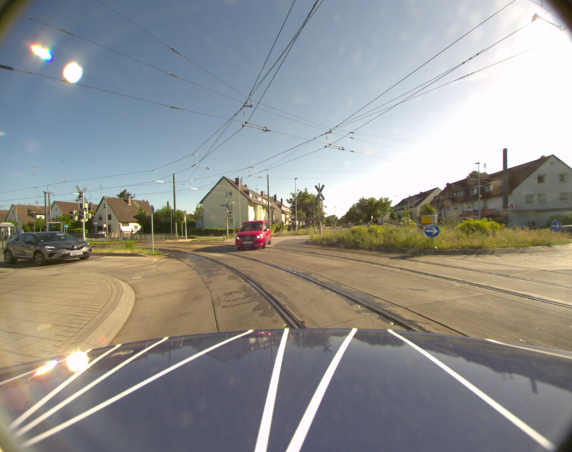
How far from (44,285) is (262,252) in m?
8.49

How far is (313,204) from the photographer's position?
5563 centimetres

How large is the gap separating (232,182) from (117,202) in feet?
112

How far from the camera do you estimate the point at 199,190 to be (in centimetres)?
2139

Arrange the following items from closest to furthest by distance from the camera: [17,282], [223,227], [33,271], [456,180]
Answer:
[17,282]
[33,271]
[223,227]
[456,180]

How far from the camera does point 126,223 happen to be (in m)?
50.3

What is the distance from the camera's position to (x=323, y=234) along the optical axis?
15.5 m

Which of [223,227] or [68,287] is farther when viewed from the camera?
[223,227]

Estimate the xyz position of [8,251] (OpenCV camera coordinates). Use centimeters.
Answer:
(-1433, 122, 1031)

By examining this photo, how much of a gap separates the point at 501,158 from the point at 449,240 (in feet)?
89.5

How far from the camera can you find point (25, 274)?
7519 mm

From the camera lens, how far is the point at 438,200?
4849 centimetres

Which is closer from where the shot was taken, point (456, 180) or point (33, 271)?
point (33, 271)

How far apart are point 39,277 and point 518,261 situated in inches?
644

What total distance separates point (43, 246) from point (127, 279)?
6.71 metres

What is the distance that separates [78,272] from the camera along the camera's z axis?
27.7 feet

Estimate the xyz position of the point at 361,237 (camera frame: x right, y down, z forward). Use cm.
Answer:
(459, 54, 1242)

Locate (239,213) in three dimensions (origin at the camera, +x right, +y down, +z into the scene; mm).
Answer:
(-9710, -3052, 40750)

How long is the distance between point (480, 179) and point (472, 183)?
1283 millimetres

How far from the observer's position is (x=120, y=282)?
6.53 metres

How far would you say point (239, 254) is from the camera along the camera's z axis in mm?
11777

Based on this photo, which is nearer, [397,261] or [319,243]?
[397,261]

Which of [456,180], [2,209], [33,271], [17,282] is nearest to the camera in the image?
[17,282]
